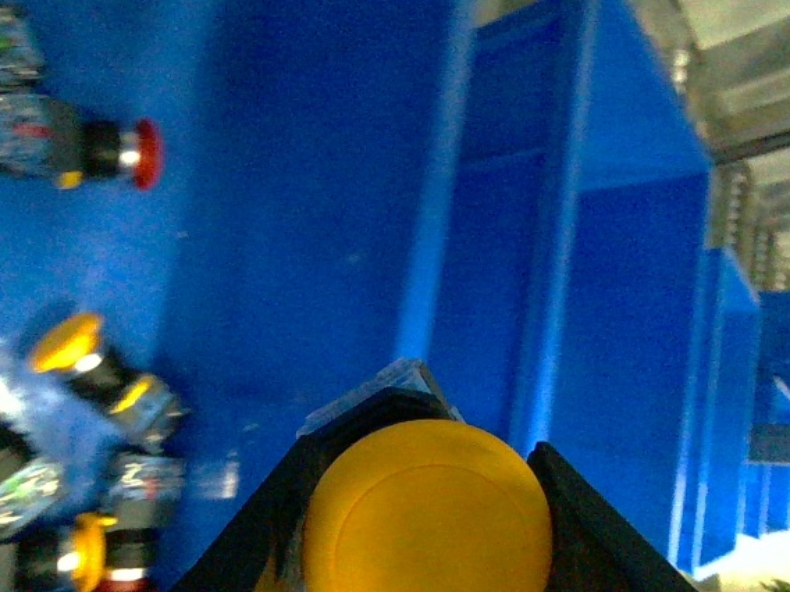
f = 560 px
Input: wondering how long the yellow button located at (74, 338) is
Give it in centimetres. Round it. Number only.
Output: 4
